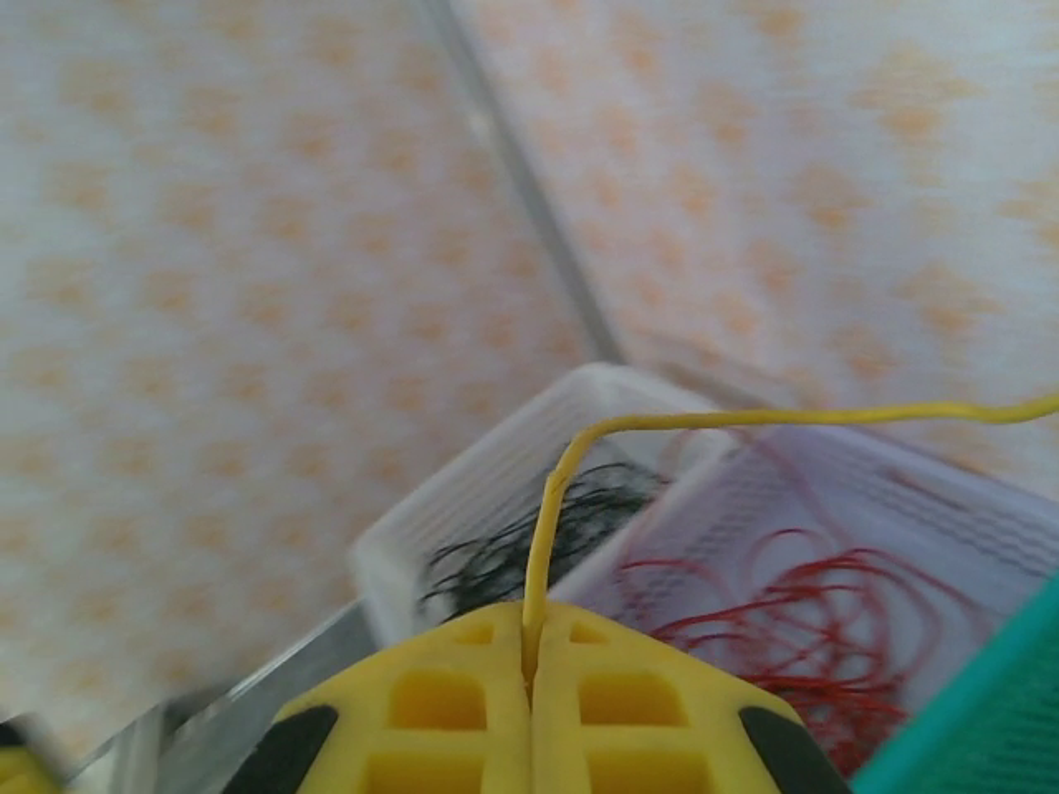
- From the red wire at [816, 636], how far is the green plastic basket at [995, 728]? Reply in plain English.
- About 15.9 cm, straight-line.
